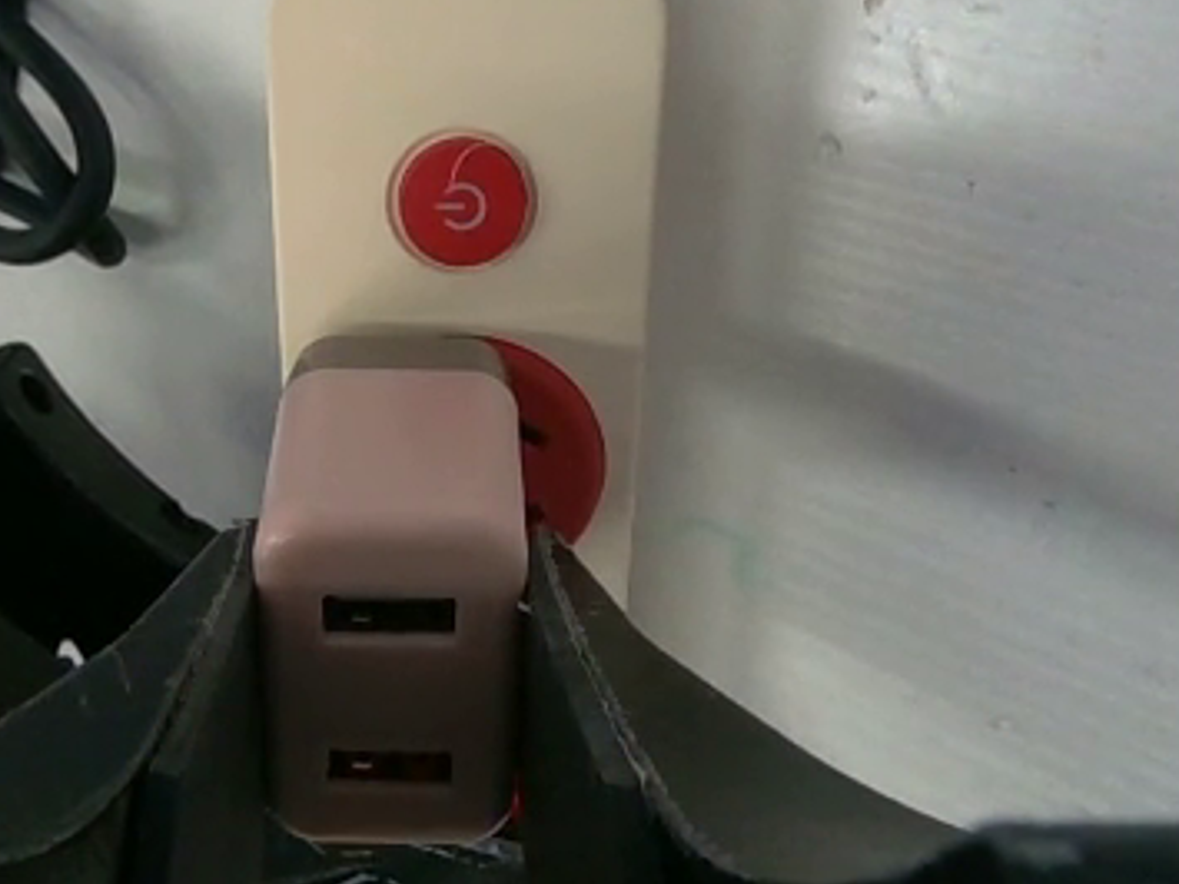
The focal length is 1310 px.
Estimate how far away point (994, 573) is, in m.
0.168
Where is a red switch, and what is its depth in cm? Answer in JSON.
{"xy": [463, 187], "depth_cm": 14.8}
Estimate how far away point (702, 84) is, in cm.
17.0
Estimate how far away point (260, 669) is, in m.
0.101
